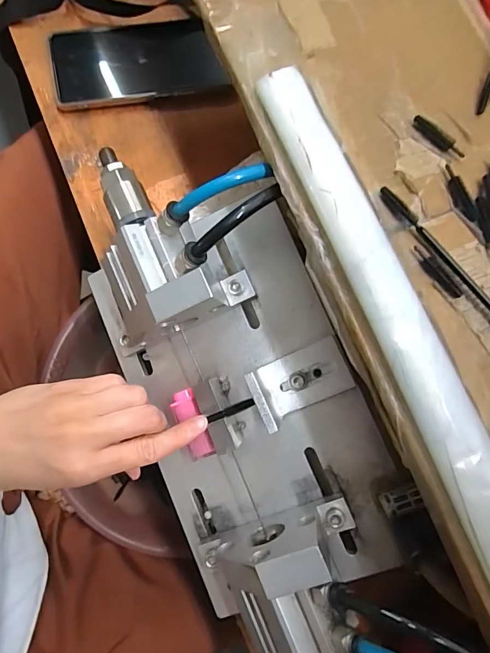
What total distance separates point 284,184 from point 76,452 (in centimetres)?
18.7

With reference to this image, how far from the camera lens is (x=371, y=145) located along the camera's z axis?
23.6 cm

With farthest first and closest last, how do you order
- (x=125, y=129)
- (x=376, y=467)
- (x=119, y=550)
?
(x=119, y=550)
(x=125, y=129)
(x=376, y=467)

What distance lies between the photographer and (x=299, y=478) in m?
0.287

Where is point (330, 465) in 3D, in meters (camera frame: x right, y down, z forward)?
(0.058, 0.097, 0.285)

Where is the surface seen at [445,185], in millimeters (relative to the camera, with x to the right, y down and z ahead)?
(108, -77, 235)

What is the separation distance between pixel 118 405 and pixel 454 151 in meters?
0.241

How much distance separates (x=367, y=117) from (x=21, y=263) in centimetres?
35.2

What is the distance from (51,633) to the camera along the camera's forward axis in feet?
1.246

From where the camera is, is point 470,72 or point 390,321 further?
point 470,72

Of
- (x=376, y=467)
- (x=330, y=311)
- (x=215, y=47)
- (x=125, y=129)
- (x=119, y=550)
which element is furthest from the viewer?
(x=119, y=550)

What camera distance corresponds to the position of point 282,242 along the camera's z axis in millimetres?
293

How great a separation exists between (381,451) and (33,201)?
403mm

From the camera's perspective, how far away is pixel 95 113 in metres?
0.370

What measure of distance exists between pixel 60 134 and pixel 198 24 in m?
0.172

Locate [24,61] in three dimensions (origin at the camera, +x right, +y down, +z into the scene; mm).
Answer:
(-206, -246, 370)

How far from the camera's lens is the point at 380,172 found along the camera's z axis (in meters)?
0.232

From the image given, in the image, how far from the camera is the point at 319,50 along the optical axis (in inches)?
9.74

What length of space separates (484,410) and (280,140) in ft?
0.567

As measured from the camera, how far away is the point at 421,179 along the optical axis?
235mm

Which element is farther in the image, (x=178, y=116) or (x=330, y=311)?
(x=178, y=116)

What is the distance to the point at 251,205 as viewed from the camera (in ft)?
0.754

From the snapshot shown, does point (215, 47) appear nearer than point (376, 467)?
Yes
